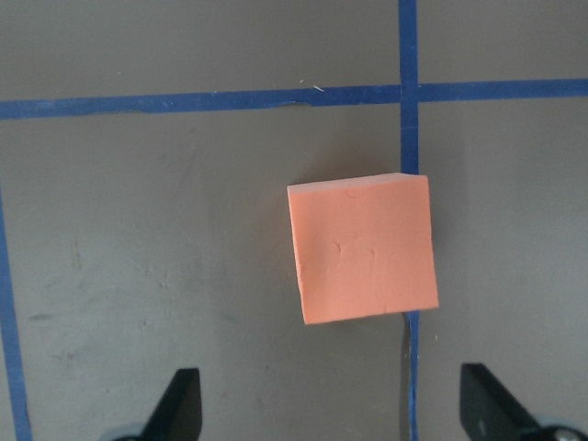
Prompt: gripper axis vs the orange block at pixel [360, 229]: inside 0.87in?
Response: no

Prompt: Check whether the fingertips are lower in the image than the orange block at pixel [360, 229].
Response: Yes.

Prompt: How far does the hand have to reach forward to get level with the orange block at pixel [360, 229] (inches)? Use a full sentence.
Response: The along-axis distance from the fingertips to the orange block at pixel [360, 229] works out to 1.1in.

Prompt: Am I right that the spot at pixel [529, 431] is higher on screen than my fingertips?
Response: No.

